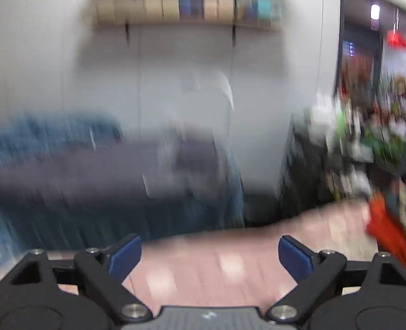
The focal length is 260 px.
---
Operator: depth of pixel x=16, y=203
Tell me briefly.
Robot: Roughly 3.4 feet.
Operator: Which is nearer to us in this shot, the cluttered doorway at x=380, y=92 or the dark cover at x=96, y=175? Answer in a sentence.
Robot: The dark cover is the nearer one.
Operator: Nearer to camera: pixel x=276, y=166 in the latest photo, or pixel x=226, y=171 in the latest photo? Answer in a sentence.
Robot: Pixel x=226, y=171 in the latest photo is in front.
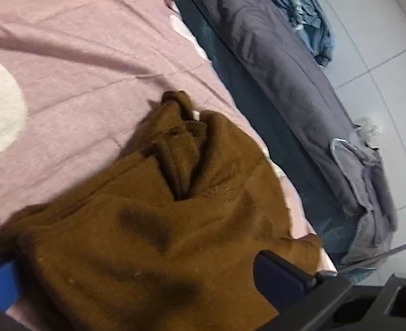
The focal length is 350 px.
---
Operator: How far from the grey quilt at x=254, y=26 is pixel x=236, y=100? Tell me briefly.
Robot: Straight line: 0.7 feet.
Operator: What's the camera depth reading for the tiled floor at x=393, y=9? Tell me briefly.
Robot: 4.2 feet or so.
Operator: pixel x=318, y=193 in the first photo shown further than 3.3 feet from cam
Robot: yep
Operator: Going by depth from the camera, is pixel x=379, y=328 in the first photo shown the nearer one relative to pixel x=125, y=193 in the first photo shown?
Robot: yep
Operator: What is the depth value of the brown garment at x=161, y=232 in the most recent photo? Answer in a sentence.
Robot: I'd say 0.6 feet.
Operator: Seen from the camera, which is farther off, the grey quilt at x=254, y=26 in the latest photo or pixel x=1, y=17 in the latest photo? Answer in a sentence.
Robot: It would be the grey quilt at x=254, y=26 in the latest photo.
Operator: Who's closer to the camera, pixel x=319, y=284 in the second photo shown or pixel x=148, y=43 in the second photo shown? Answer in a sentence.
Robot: That's pixel x=319, y=284 in the second photo shown.
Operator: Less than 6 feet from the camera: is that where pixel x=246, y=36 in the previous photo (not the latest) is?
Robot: yep
